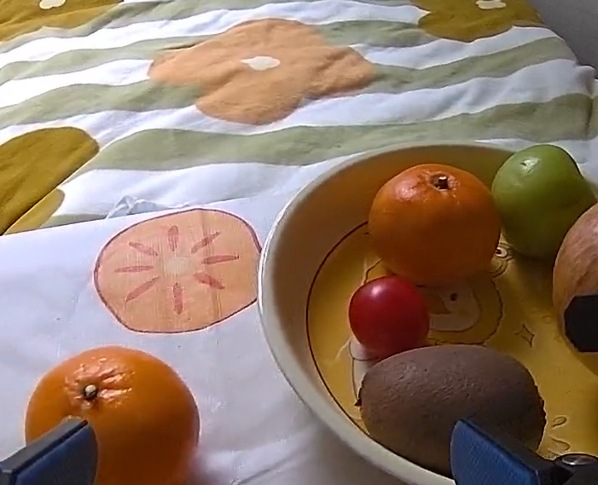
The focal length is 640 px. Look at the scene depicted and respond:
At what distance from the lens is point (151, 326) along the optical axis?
0.274 metres

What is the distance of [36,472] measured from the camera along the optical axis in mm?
107

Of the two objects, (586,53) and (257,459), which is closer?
(257,459)

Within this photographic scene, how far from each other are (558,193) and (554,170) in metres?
0.011

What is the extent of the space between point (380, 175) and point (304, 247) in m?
0.060

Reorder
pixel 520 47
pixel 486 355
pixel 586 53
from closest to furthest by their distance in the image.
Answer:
pixel 486 355 → pixel 520 47 → pixel 586 53

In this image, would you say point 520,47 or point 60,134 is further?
point 520,47

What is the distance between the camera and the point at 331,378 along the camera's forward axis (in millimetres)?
246

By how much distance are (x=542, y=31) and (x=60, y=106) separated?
2.268 ft

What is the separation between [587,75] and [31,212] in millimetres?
715

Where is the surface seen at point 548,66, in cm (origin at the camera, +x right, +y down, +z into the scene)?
(33.6, -24.1, 79.2)

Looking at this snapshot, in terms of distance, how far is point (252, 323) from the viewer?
27.5 centimetres

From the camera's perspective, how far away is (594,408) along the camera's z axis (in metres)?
0.236

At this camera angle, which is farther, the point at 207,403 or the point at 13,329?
the point at 13,329

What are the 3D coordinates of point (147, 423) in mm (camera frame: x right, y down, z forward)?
(-48, 57, 192)

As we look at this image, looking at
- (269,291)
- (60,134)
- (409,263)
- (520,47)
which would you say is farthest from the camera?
(520,47)

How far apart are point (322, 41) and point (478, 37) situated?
233mm

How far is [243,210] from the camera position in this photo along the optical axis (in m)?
0.334

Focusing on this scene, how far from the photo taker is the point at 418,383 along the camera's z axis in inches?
8.15

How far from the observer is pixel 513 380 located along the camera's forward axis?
20.5cm

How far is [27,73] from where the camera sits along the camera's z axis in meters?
0.834

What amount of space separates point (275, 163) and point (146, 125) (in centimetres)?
16.5

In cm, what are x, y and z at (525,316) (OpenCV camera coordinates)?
(10.2, 3.2, 27.3)
